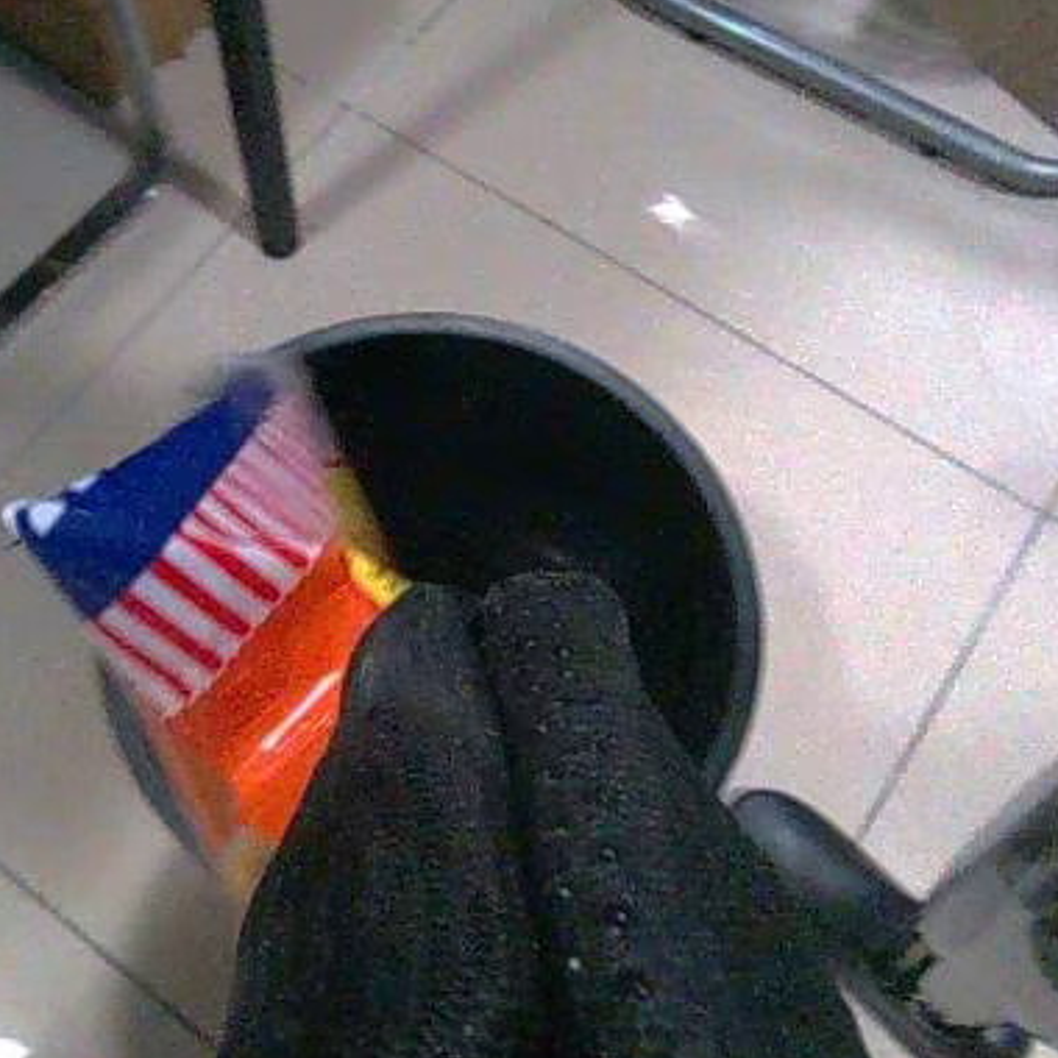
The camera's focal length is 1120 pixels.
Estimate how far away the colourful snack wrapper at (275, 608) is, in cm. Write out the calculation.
Physical span ~ 3.0 cm
Endpoints: (134, 695), (370, 551)
Span in pixels = sqrt((370 - 134)**2 + (695 - 551)**2) = 276 px
Depth = focal length * physical span / span in pixels = 1120 * 3.0 / 276 = 12.2 cm
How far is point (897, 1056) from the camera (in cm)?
61.3
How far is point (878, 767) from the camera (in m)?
0.679
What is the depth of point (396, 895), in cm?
6.0
